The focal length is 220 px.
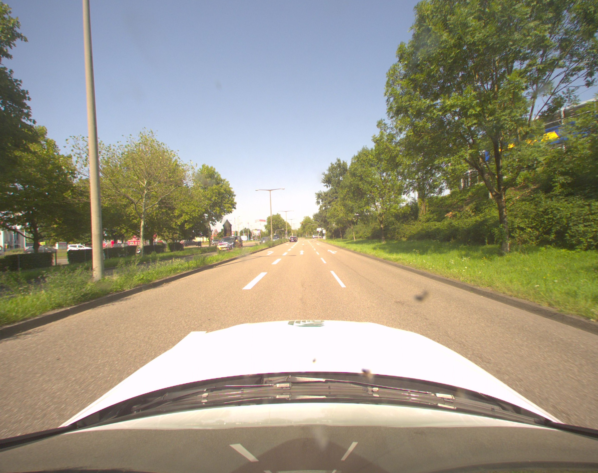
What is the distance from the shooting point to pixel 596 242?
8208 millimetres

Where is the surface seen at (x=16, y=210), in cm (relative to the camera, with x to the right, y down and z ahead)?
(-2500, -208, 1949)

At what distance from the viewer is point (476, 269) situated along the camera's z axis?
22.5 ft

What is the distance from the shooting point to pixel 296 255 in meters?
17.9

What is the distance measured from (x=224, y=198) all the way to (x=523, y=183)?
113 ft

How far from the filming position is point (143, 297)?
19.4 feet

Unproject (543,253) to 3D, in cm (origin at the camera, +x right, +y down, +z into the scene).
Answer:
(951, 69, 887)

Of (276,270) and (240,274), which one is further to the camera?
(276,270)

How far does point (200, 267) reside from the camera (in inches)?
405

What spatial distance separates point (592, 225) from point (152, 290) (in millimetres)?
15253

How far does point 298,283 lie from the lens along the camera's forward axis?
7338 millimetres

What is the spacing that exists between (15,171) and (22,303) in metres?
8.47

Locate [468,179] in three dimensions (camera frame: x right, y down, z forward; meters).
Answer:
(8.87, -2.96, 12.01)

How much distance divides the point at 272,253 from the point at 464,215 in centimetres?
1756

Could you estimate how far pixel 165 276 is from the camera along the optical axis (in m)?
7.99

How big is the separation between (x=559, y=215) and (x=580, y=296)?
8484 mm

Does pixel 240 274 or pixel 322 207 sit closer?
pixel 240 274

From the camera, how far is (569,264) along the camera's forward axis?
655 cm

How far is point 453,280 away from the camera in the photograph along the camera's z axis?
253 inches

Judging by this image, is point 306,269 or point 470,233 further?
point 470,233

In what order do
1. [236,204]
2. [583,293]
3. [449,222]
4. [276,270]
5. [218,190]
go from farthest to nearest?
[236,204] > [218,190] > [449,222] > [276,270] > [583,293]

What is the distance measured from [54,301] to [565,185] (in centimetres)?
2132

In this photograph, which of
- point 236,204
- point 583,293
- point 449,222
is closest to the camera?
point 583,293
